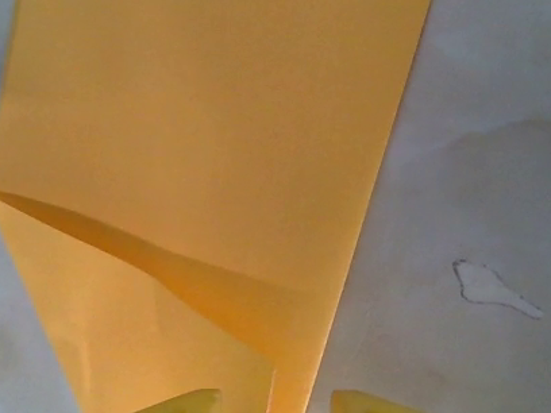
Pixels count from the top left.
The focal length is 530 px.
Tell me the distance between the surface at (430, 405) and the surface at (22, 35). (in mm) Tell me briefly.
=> The distance is about 126 mm.
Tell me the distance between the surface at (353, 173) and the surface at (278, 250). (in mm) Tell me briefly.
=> The distance is about 22 mm.
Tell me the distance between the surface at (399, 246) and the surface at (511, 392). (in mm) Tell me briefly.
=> The distance is about 33 mm.
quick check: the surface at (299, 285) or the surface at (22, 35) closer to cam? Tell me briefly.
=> The surface at (299, 285) is nearer the lens.
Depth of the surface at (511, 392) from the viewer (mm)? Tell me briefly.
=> It's about 95 mm away.
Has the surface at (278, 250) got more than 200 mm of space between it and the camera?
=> nope
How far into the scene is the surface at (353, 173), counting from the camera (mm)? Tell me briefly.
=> I'd say 103 mm.
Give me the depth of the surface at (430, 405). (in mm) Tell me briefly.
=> I'd say 101 mm.
